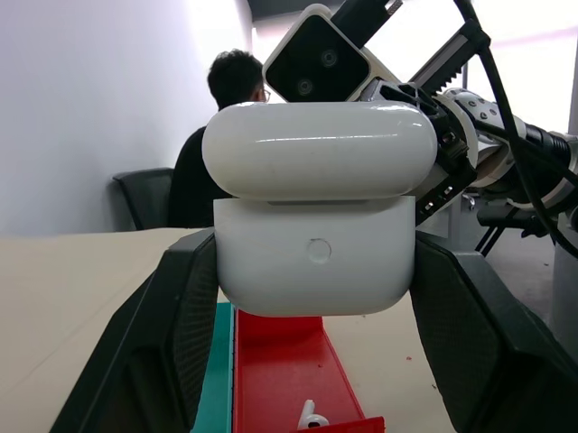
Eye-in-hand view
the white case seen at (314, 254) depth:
9 centimeters
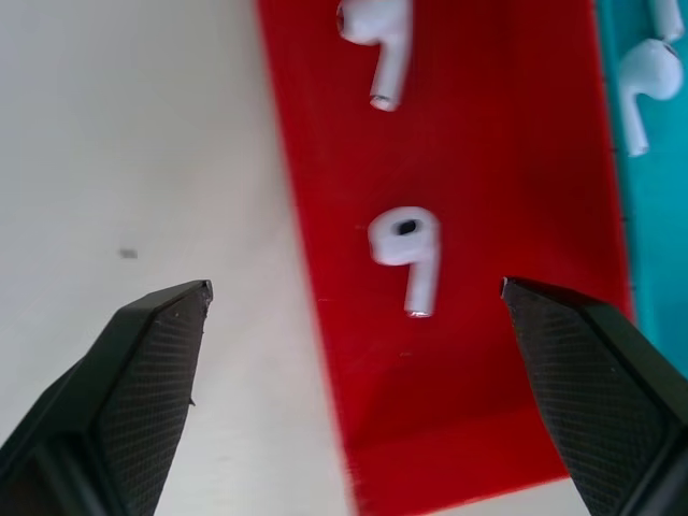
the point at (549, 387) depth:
8 centimeters
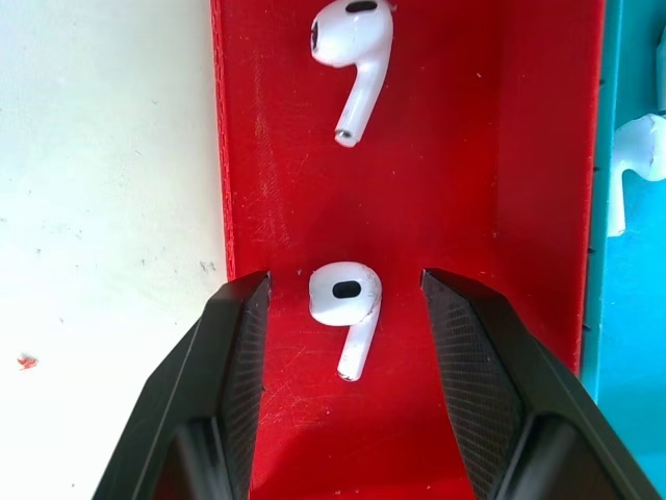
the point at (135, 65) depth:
11 centimeters
